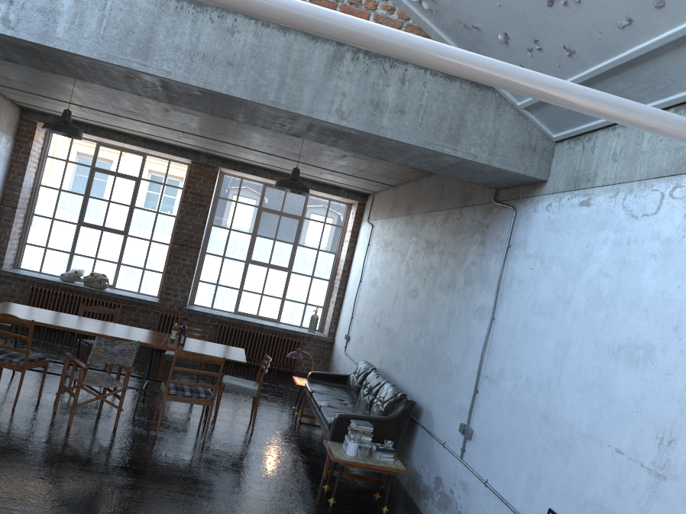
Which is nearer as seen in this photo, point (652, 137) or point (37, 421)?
point (652, 137)

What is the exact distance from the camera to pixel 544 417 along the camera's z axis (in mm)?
5028

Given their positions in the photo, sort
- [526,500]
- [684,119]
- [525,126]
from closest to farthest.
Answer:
[684,119] < [526,500] < [525,126]

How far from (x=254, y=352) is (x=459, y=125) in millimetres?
8842

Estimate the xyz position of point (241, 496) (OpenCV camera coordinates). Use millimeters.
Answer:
(-940, 2231, 6347)

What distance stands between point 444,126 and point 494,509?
10.4 ft

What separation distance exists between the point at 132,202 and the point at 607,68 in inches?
449

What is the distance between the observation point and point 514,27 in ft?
15.8

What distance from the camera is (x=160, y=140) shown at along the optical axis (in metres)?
13.1

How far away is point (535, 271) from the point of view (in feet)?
18.7

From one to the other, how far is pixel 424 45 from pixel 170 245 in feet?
40.7

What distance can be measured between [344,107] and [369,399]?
4.25 meters

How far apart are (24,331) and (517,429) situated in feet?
31.1

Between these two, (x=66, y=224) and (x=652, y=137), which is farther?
(x=66, y=224)

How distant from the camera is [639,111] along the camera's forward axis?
8.22 feet

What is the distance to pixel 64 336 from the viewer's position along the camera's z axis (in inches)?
481

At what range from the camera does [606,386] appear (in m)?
4.34

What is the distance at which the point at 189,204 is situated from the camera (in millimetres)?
13507

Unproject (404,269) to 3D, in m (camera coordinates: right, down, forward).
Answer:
(0.90, 0.18, 9.87)

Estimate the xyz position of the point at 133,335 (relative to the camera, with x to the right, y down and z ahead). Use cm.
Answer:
(-259, 97, 846)

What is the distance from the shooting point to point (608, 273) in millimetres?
4612

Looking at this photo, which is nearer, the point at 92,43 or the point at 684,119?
the point at 684,119

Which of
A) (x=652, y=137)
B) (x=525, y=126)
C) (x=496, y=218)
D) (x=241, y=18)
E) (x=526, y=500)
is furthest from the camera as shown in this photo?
(x=496, y=218)
